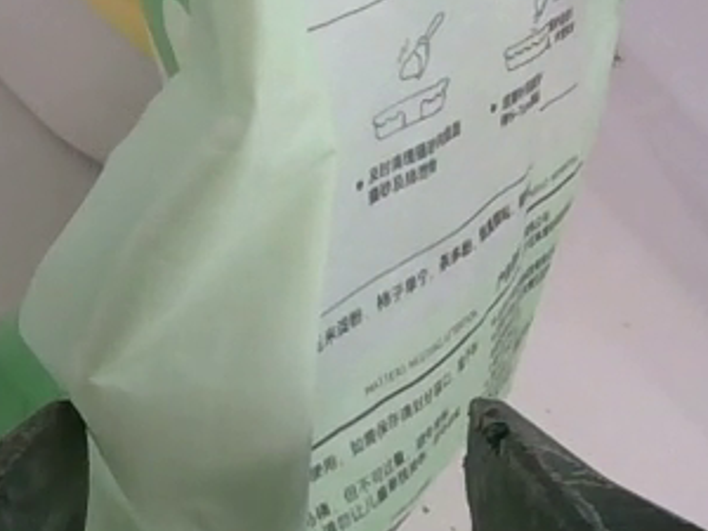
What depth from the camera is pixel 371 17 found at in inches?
6.44

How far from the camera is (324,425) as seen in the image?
180mm

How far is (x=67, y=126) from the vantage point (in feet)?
1.01

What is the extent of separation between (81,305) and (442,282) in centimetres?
10.1

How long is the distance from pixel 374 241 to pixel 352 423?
0.03m

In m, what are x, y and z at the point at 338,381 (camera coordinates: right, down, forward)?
(-0.003, 0.021, 0.180)

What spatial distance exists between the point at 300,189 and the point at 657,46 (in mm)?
541

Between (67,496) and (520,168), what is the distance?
0.13 meters

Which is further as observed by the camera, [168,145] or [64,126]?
[64,126]

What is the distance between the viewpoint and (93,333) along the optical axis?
11.6 cm

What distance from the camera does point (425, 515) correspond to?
31.9 cm

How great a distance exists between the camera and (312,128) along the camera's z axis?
11.0 cm

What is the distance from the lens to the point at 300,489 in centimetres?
13.9

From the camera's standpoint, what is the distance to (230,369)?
122 mm

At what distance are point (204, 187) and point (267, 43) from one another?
1.6 centimetres

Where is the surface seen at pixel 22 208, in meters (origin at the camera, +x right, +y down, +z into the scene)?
(-0.099, -0.017, 0.298)

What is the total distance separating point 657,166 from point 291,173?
1.469ft

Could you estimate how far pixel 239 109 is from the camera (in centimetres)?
10.0

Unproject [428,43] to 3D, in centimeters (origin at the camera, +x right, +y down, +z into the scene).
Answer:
(1.3, -3.9, 18.0)
